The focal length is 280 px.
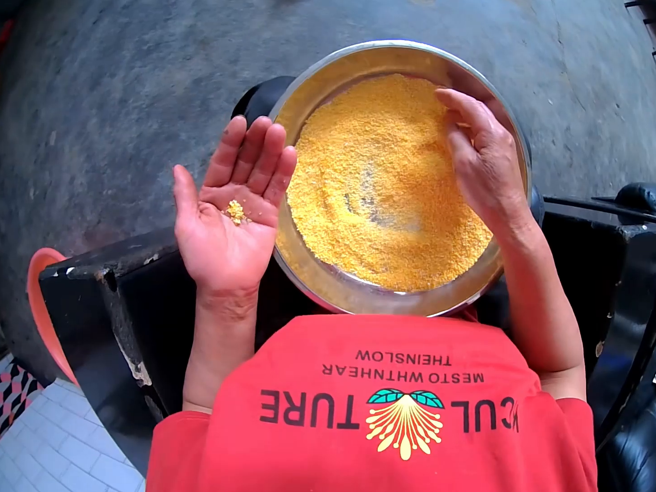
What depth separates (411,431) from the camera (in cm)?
15.3

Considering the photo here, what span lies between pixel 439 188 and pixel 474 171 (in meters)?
0.089

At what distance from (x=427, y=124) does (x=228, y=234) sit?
0.745 feet

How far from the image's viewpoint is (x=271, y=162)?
203mm

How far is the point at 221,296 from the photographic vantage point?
0.218m

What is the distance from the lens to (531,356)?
21.0 cm

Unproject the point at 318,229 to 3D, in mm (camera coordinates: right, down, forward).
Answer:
(-10, -17, 292)

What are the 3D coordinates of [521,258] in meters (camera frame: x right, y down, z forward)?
(0.157, 0.009, 0.186)

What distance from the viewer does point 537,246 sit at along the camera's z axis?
0.181 m

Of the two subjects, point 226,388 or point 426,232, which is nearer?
point 226,388

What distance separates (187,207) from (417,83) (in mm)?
258

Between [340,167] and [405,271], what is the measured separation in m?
0.135

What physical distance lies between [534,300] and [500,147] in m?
0.139

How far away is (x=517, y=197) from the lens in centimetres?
17.5

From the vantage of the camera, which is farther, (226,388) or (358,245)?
(358,245)

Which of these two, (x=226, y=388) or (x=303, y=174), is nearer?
(x=226, y=388)

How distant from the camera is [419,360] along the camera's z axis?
19.2 cm

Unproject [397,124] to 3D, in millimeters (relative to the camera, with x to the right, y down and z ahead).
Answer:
(72, -128, 265)

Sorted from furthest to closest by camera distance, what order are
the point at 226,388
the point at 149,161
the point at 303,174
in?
the point at 149,161
the point at 303,174
the point at 226,388

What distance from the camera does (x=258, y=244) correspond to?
0.221m

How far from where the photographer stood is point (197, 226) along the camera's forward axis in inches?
7.73

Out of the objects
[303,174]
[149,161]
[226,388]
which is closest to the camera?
[226,388]

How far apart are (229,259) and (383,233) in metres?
0.164
